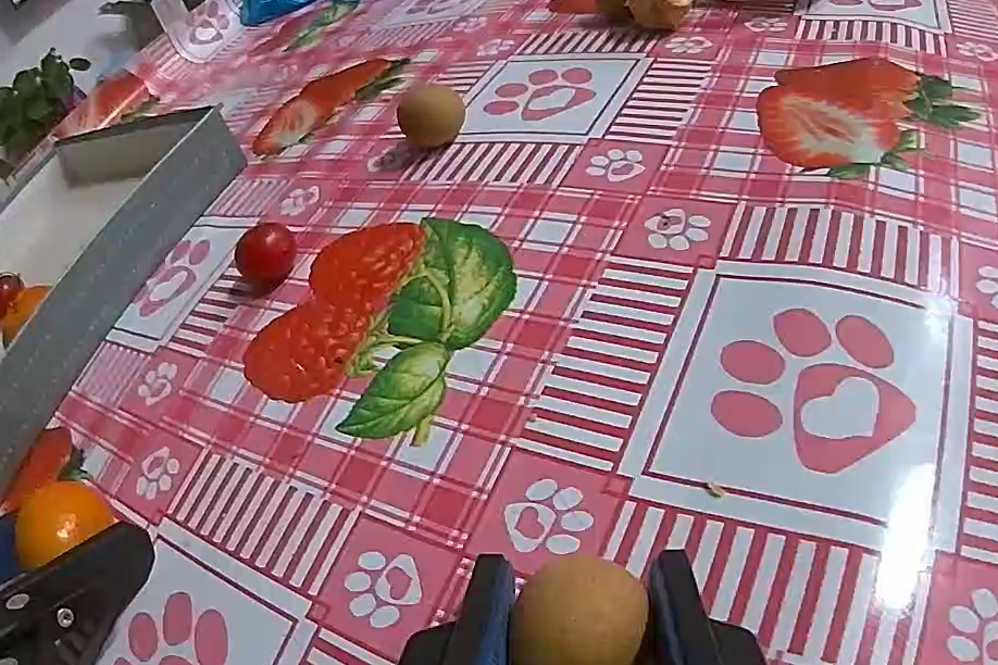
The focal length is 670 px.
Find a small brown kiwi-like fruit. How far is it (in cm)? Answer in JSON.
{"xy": [578, 618], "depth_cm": 10.1}
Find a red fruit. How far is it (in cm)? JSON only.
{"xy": [300, 354], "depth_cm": 19.4}
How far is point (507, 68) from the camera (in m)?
0.275
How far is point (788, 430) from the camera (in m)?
0.143
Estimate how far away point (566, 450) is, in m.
0.154
